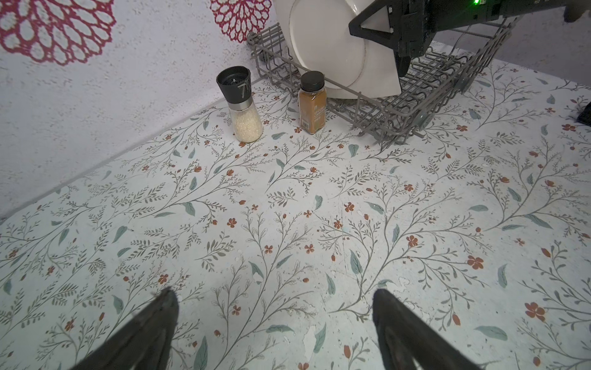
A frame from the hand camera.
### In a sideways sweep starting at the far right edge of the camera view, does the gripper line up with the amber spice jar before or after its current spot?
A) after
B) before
B

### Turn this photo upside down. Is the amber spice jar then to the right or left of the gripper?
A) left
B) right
A

